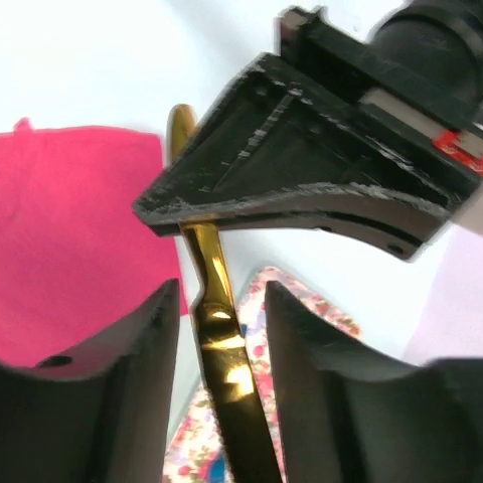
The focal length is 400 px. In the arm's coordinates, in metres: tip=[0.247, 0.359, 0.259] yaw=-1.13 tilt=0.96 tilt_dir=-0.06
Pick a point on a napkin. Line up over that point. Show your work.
Napkin: pixel (28, 221)
Going straight down, the gripper lands at: (221, 288)
Error right in the picture ≈ -0.034 m
Error up in the picture ≈ 0.021 m
Picture right, in the arm's axes = (cos(yaw), sin(yaw)) = (cos(-1.13), sin(-1.13)) = (0.427, -0.904)
Picture up, in the arm's axes = (-sin(yaw), cos(yaw)) = (0.904, 0.427)
Move = error right * picture right + error up * picture up = -0.034 * (0.427, -0.904) + 0.021 * (0.904, 0.427) = (0.004, 0.040) m
Target = tip + move = (0.247, 0.359) + (0.004, 0.040) = (0.251, 0.399) m
Distance to move = sqrt(0.004^2 + 0.040^2) = 0.040 m
Lined up to begin with (within 0.02 m)? 0.040 >= 0.02, so no
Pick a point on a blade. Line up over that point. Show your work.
Blade: pixel (230, 351)
Going straight down, the gripper lands at: (221, 288)
Error right in the picture ≈ -0.005 m, ignoring height (the point only appears right of the landing spot because of the viewpoint)
Error up in the picture ≈ -0.020 m
Picture right, in the arm's axes = (cos(yaw), sin(yaw)) = (cos(-1.13), sin(-1.13)) = (0.427, -0.904)
Picture up, in the arm's axes = (-sin(yaw), cos(yaw)) = (0.904, 0.427)
Move = error right * picture right + error up * picture up = -0.005 * (0.427, -0.904) + (-0.020) * (0.904, 0.427) = (-0.020, -0.004) m
Target = tip + move = (0.247, 0.359) + (-0.020, -0.004) = (0.227, 0.355) m
Distance to move = sqrt((-0.020)^2 + (-0.004)^2) = 0.02040 m
Lined up to begin with (within 0.02 m)? 0.02040 >= 0.02, so no
